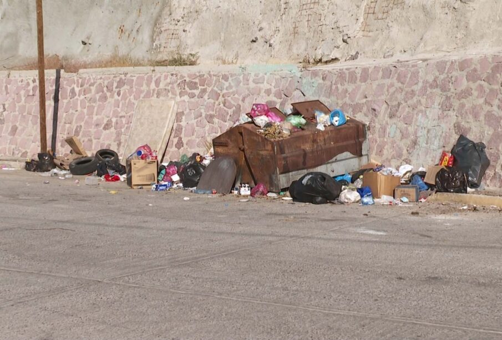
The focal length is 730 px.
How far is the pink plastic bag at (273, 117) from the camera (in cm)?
1450.0
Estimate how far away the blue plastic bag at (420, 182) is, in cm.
1296.1
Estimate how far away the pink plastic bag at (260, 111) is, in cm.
1450.0
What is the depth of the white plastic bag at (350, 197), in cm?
1250.0
